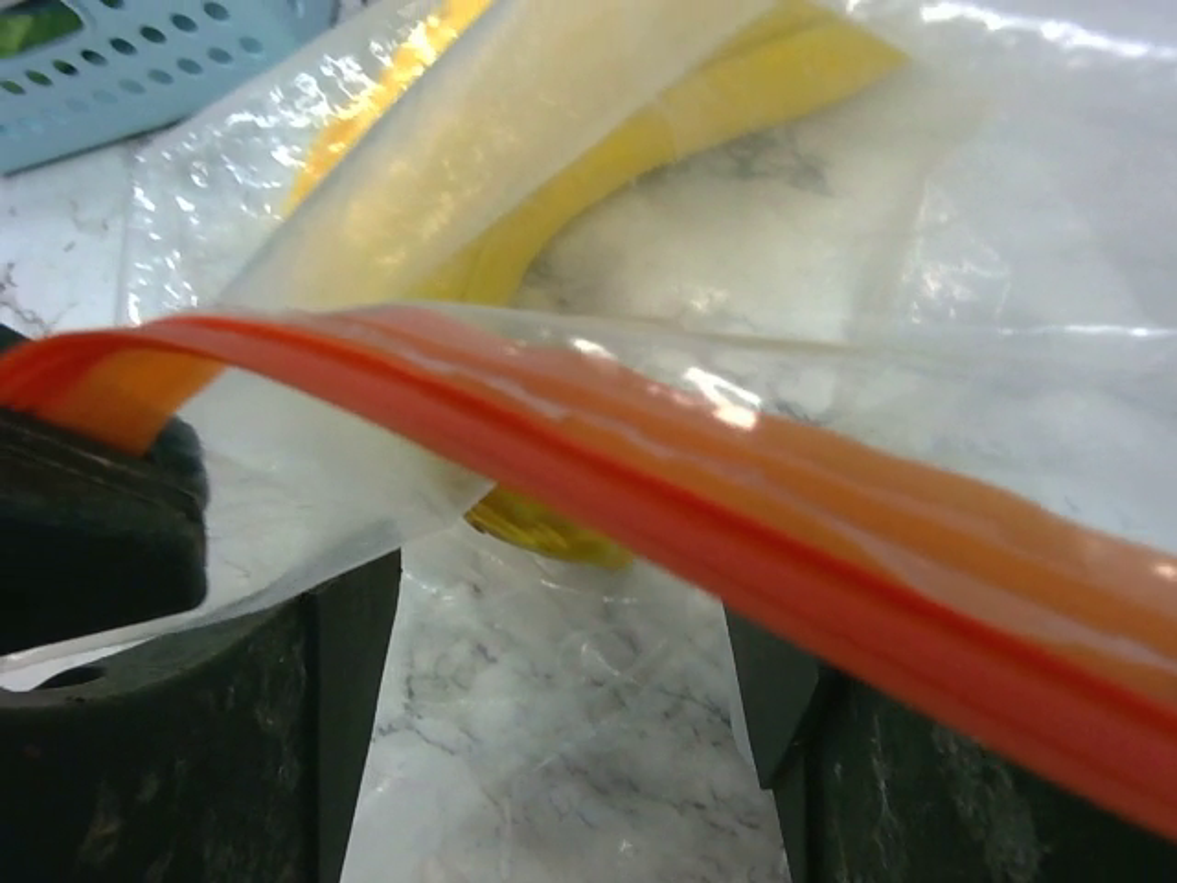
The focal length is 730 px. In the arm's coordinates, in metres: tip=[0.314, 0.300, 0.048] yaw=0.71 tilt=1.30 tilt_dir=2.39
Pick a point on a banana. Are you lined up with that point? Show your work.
Banana: pixel (773, 83)
Spot straight below the gripper: (607, 566)
Error right in the picture ≈ 0.055 m
Error up in the picture ≈ 0.123 m
Picture right, in the arm's axes = (cos(yaw), sin(yaw)) = (cos(0.71), sin(0.71)) = (0.758, 0.652)
Picture up, in the arm's axes = (-sin(yaw), cos(yaw)) = (-0.652, 0.758)
Move = error right * picture right + error up * picture up = 0.055 * (0.758, 0.652) + 0.123 * (-0.652, 0.758) = (-0.039, 0.129) m
New position = tip + move = (0.314, 0.300) + (-0.039, 0.129) = (0.275, 0.429) m
Length of the move = sqrt((-0.039)^2 + 0.129^2) = 0.135 m
Lined up (within 0.02 m)? 0.135 >= 0.02, so no
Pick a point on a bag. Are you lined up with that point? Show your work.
Bag: pixel (975, 276)
Spot straight below the gripper: (607, 566)
Error right in the picture ≈ 0.093 m
Error up in the picture ≈ 0.060 m
Picture right, in the arm's axes = (cos(yaw), sin(yaw)) = (cos(0.71), sin(0.71)) = (0.758, 0.652)
Picture up, in the arm's axes = (-sin(yaw), cos(yaw)) = (-0.652, 0.758)
Move = error right * picture right + error up * picture up = 0.093 * (0.758, 0.652) + 0.060 * (-0.652, 0.758) = (0.031, 0.106) m
New position = tip + move = (0.314, 0.300) + (0.031, 0.106) = (0.345, 0.406) m
Length of the move = sqrt(0.031^2 + 0.106^2) = 0.110 m
Lined up (within 0.02 m)? 0.110 >= 0.02, so no
